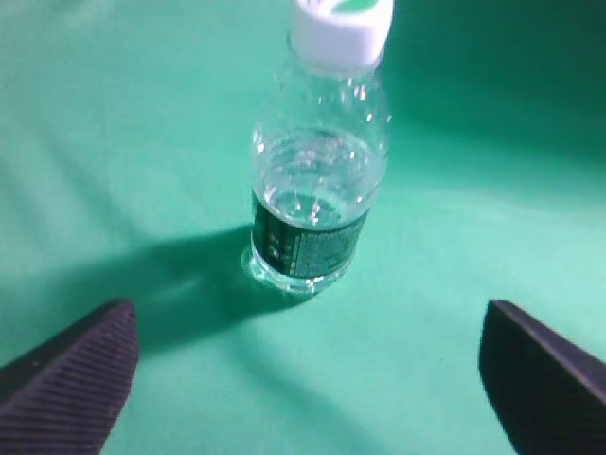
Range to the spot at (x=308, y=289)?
0.276 meters.
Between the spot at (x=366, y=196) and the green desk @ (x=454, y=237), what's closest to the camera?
The spot at (x=366, y=196).
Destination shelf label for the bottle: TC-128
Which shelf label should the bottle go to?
TC-128
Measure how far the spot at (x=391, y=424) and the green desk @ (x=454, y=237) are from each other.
0.136 meters.
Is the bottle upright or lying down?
upright
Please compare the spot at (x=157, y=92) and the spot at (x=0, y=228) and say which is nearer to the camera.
The spot at (x=0, y=228).
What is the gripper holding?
nothing
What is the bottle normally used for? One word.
drinking
